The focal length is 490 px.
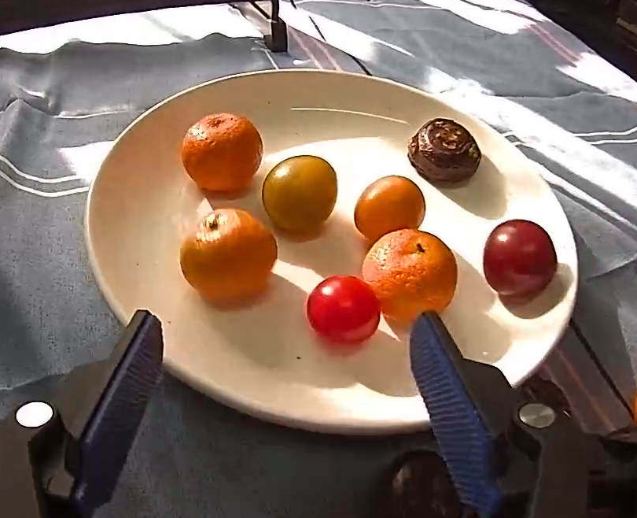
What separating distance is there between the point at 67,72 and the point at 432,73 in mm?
337

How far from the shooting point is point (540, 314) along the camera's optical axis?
0.705 ft

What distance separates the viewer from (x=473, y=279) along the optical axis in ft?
0.823

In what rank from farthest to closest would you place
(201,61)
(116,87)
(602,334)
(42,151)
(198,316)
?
(201,61) > (116,87) > (42,151) > (602,334) > (198,316)

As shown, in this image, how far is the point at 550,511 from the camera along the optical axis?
0.186 ft

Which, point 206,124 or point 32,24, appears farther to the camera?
point 32,24

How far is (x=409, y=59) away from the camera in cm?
44.5

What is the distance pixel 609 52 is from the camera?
0.945 m

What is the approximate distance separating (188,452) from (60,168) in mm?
204

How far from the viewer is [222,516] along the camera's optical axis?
0.526 ft

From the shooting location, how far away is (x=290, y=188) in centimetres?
23.8

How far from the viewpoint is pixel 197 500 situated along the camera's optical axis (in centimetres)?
16.2

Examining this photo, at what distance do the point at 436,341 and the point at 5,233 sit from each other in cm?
22.2

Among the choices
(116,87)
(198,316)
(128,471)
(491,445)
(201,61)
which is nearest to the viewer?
(491,445)

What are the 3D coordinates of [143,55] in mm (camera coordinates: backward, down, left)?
(-399, -186, 162)

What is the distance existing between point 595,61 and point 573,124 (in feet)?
0.627

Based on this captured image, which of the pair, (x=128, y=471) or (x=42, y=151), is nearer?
(x=128, y=471)

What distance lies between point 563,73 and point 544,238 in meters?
0.377

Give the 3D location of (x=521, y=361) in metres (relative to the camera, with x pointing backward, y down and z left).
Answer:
(-0.191, 0.045, -0.086)

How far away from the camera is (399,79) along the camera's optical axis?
41.6cm

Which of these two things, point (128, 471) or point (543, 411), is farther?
point (128, 471)

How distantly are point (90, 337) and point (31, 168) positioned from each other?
5.52 inches

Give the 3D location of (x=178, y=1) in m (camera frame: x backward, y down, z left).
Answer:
(-0.420, -0.256, 0.139)
